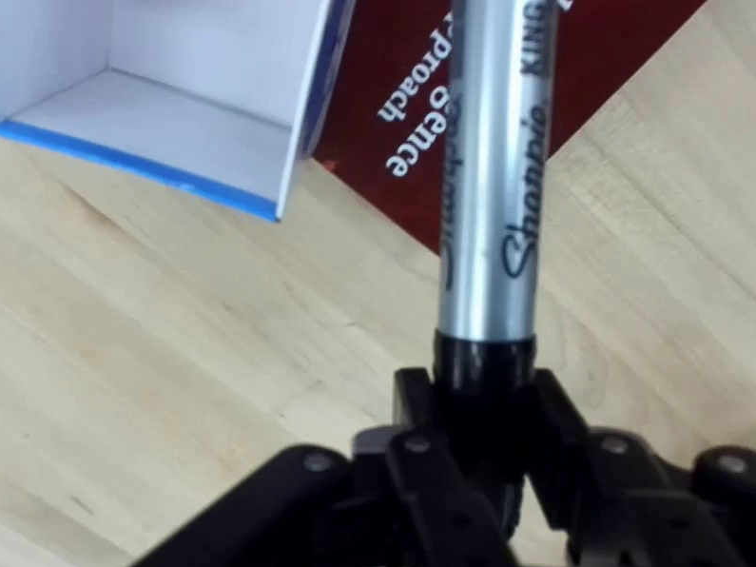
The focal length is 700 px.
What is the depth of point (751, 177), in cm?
31.7
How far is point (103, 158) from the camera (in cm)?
20.8
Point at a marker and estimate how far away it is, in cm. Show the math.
Position in the image: (495, 208)
Edge pixels: (442, 192), (542, 199)
Apparent span = √((542 - 442)² + (199 - 192)²) = 100 px
True span ≈ 2.0 cm
Distance = focal length · true span / apparent span = 700 · 2.0 / 100 = 14.0 cm
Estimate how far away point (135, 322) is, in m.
0.39
